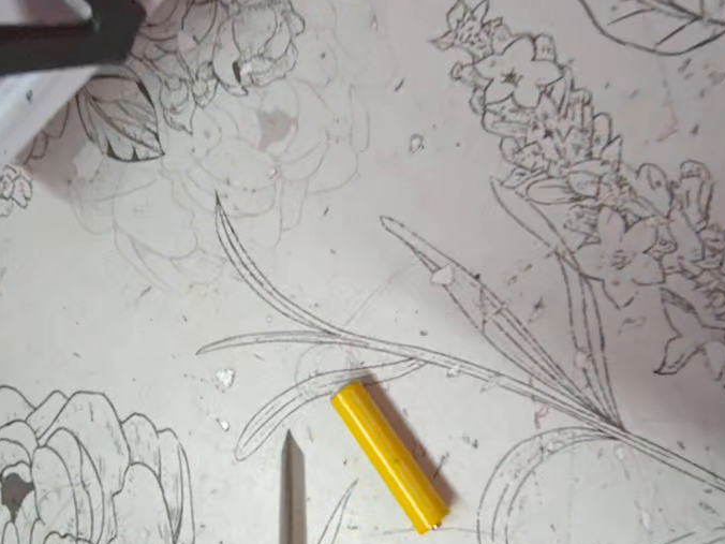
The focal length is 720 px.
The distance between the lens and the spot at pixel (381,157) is 216 millimetres.
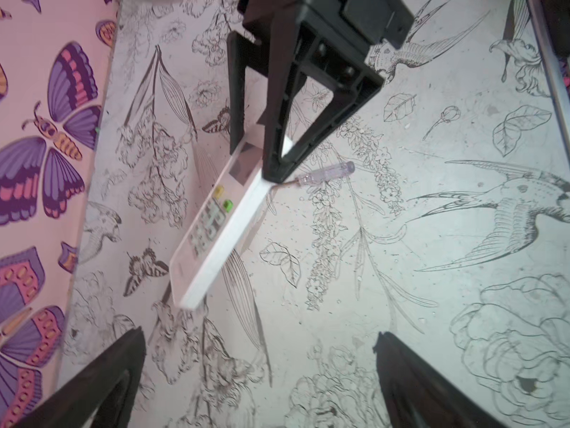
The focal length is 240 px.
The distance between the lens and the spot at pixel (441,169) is 317 millimetres.
